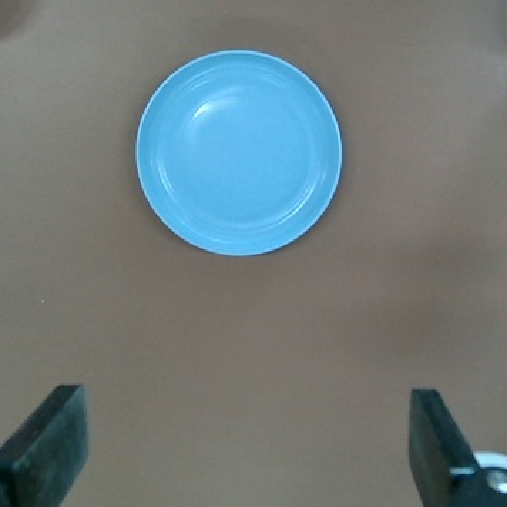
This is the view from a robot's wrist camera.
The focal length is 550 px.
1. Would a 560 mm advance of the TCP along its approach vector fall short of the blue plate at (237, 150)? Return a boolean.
False
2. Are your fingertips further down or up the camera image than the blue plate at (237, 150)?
Down.
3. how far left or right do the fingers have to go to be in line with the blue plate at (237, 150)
Left: 38 mm.
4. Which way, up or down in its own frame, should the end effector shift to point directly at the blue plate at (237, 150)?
Up.
